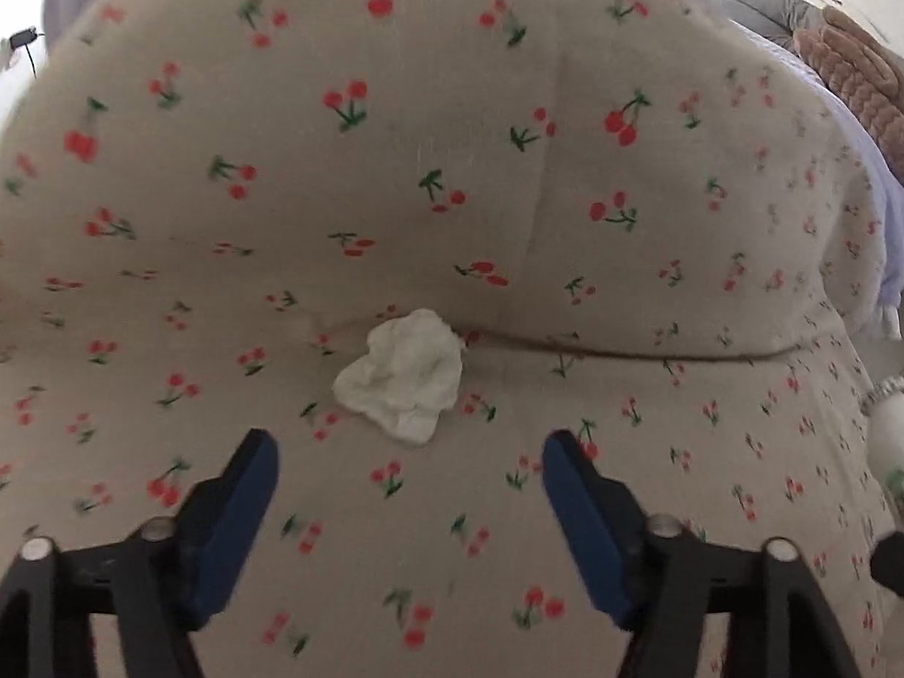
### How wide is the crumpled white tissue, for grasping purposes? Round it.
Looks like 0.04m.

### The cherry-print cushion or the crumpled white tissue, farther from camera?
Looks like the crumpled white tissue.

